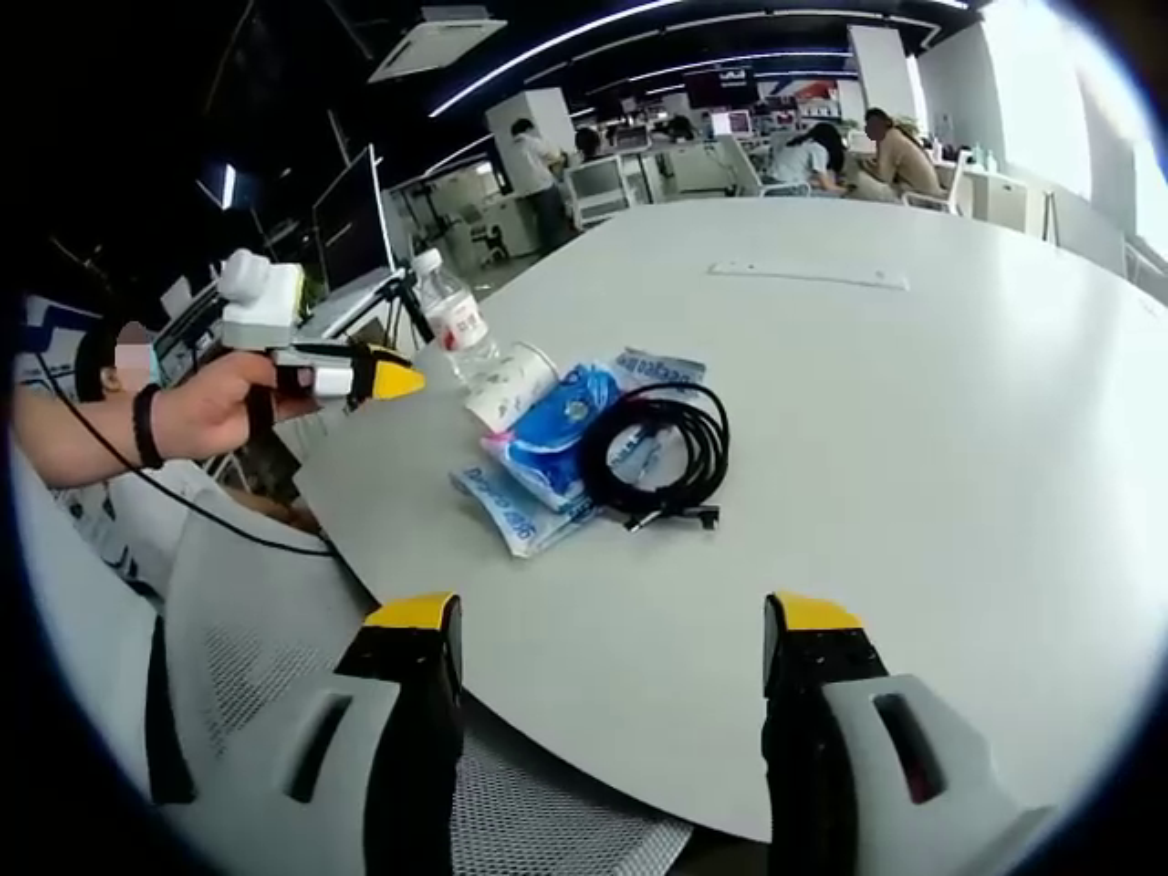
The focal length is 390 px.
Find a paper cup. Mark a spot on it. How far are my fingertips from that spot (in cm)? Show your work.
Where the fingertips would meet: pixel (633, 583), depth ≈ 12.8 cm
Paper cup: pixel (504, 393), depth ≈ 33.1 cm
Forward = object depth − fingertip depth = 33.1 − 12.8 = 20.3 cm
Right of the fingertips ≈ -9.7 cm
Down from the fingertips ≈ -8.4 cm
Straight-line distance = √(forward² + right² + down²) = √(20.3² + (-9.7)² + (-8.4)²) = 24.0 cm
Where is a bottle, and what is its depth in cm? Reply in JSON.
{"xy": [448, 305], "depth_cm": 37.3}
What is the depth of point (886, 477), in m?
0.208
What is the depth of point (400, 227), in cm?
421.6
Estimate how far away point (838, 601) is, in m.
0.166
